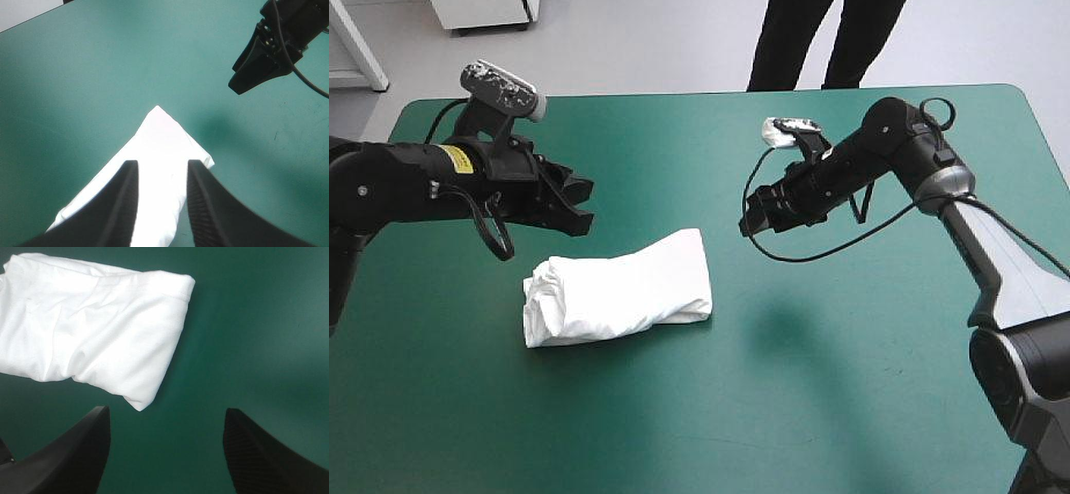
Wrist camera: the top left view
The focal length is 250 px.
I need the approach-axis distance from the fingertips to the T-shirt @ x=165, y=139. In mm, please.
311 mm
